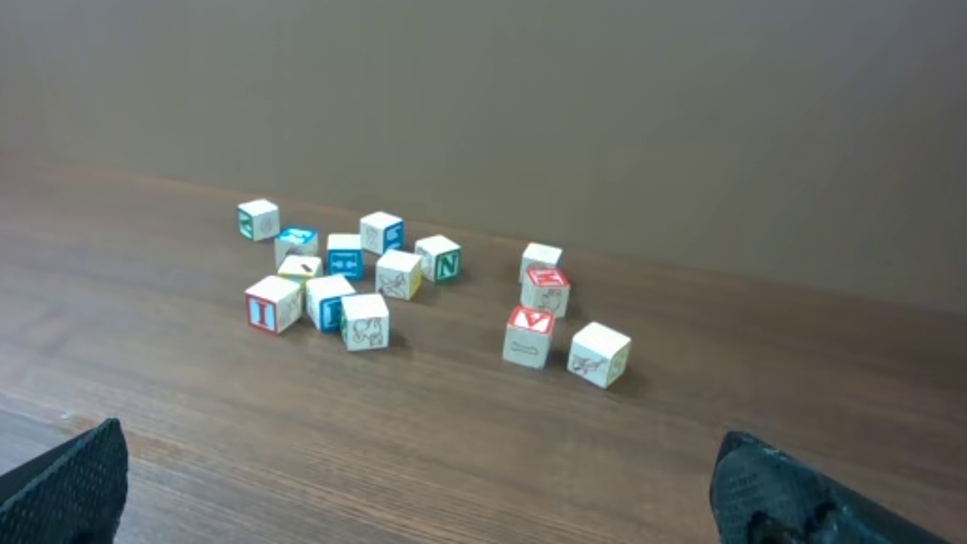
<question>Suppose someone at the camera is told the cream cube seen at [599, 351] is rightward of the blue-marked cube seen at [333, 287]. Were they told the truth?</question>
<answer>Yes</answer>
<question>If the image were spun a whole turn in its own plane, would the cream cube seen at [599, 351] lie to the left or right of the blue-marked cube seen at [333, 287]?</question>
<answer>Right</answer>
